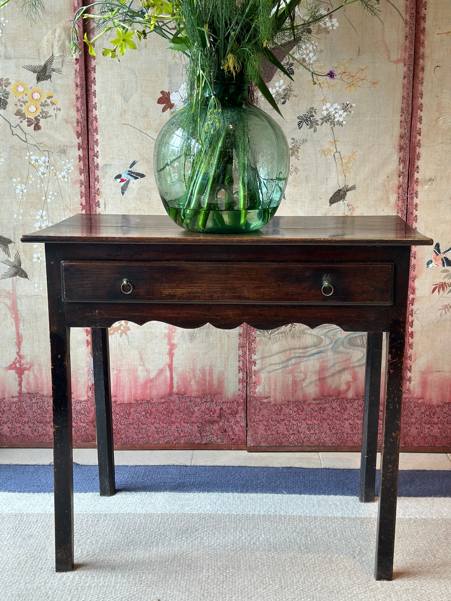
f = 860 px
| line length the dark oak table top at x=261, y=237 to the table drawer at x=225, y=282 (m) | 0.11 |
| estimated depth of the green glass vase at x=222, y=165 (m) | 1.60 |
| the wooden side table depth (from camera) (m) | 1.65 |
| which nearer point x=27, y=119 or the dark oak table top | dark oak table top |
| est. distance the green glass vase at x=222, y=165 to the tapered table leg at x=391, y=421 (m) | 0.60 |
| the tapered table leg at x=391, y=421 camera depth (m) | 1.69 |
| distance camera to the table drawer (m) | 1.65 |
